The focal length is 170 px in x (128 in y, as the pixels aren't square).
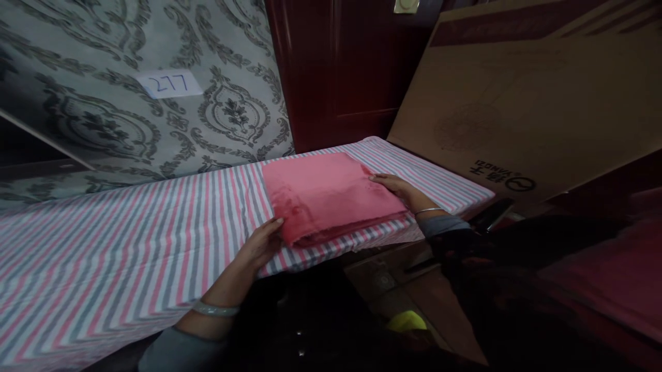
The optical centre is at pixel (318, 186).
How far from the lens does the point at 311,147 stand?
766mm

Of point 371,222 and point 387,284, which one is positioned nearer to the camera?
point 371,222

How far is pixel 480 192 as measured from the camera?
0.519 m

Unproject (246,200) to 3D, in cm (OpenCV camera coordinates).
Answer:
(-21.8, 5.8, 50.2)

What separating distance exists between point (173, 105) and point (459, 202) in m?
0.914

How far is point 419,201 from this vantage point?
0.371 meters

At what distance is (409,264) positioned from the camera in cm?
98.7

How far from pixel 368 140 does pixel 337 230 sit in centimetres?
71.3

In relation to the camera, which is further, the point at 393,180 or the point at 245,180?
the point at 245,180

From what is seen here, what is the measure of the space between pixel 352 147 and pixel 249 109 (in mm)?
464

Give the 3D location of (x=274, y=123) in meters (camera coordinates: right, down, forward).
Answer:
(-0.169, -0.314, 0.635)

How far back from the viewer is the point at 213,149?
2.067 feet

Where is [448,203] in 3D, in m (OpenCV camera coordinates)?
(0.378, 0.066, 0.484)

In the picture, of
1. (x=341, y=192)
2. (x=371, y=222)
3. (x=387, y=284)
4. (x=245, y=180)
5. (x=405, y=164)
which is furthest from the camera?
(x=387, y=284)

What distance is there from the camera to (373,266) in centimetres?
97.3

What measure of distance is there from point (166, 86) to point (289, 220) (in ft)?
1.860

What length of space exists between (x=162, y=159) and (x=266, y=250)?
0.613 m

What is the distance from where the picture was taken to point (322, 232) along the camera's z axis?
327 mm

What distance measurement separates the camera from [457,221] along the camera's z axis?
0.305m

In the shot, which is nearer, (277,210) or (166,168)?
(277,210)

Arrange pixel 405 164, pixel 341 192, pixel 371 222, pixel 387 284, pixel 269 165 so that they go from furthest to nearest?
pixel 387 284
pixel 405 164
pixel 269 165
pixel 341 192
pixel 371 222

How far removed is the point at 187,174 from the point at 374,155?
77.9 cm

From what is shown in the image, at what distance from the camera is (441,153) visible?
619 mm
